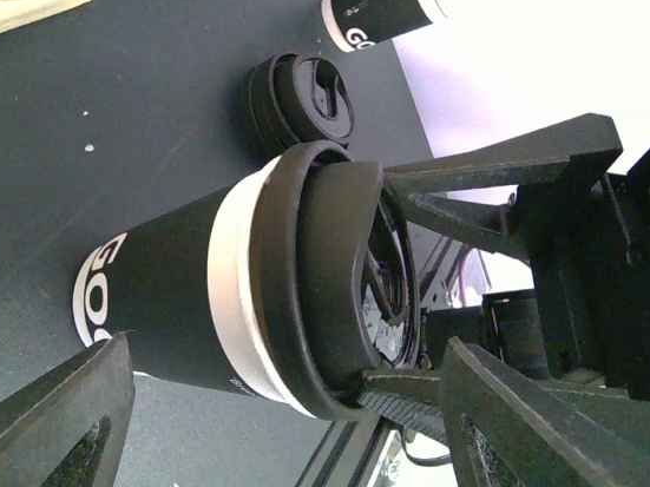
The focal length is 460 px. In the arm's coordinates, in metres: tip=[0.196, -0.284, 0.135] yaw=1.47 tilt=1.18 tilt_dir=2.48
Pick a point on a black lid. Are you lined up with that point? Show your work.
Black lid: at (336, 276)
Where the gripper would land if it went straight down: (9, 390)
Offset right in the image ~ 0.016 m
Offset up in the image ~ 0.023 m
Image right, in the arm's axes = (cos(yaw), sin(yaw)) = (cos(1.47), sin(1.47)) = (0.101, 0.995)
Image up, in the arm's axes = (-sin(yaw), cos(yaw)) = (-0.995, 0.101)
Move = offset right * image right + offset up * image up = 0.016 * (0.101, 0.995) + 0.023 * (-0.995, 0.101) = (-0.021, 0.018) m
Target = tip + move = (0.196, -0.284) + (-0.021, 0.018) = (0.175, -0.266) m
Distance to move = sqrt((-0.021)**2 + 0.018**2) = 0.028 m
Lined up (within 0.02 m)? 0.028 >= 0.02, so no
